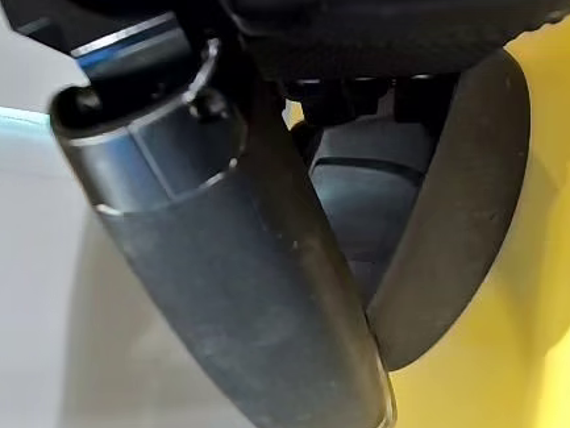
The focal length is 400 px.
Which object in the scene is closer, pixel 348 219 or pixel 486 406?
pixel 348 219

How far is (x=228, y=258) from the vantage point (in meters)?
0.063

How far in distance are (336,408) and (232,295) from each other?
0.040m

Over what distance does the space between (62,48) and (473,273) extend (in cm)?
9.7

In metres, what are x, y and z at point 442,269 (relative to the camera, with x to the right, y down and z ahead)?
(0.040, 0.014, 0.095)

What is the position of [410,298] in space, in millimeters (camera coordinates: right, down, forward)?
(31, 21, 94)

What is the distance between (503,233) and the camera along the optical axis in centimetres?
10.1

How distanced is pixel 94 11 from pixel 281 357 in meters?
0.061

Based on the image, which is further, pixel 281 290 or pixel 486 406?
pixel 486 406

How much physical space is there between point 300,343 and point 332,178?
47 mm

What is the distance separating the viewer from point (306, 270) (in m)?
0.068

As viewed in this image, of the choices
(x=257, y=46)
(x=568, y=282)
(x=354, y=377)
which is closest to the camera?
(x=257, y=46)

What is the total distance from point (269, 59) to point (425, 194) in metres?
0.050

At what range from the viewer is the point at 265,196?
0.061 m

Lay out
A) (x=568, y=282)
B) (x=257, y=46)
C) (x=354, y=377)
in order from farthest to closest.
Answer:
(x=568, y=282) > (x=354, y=377) > (x=257, y=46)

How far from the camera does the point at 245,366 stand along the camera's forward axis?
0.244 ft

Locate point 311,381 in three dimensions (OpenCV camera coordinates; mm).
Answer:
(5, 33, 79)

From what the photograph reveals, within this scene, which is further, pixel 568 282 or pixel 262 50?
pixel 568 282

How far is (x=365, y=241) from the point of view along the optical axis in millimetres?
97

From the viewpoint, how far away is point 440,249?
0.309ft

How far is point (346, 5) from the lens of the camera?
4.8 cm

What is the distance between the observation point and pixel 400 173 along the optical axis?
9.9 cm
